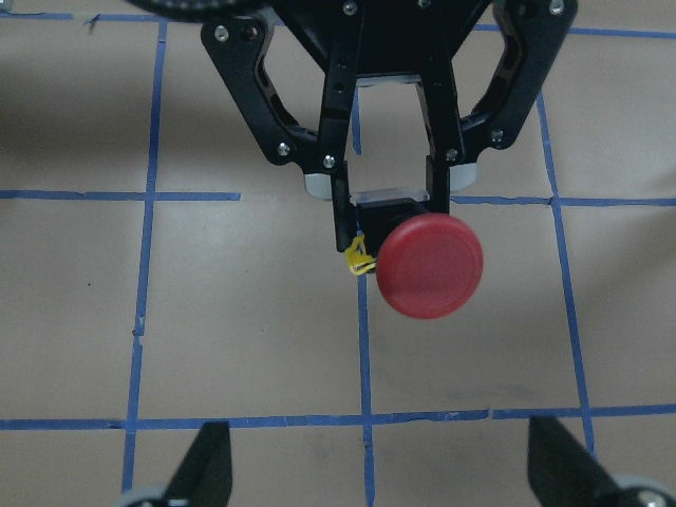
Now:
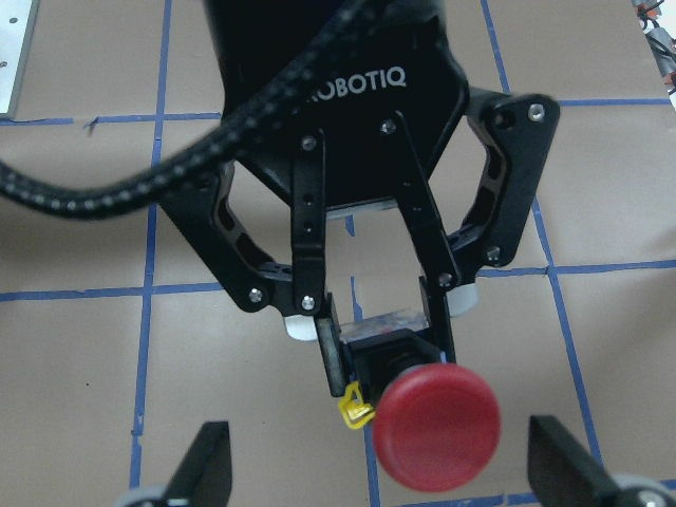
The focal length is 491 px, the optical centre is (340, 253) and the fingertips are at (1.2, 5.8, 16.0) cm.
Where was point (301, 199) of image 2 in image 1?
[336, 61]
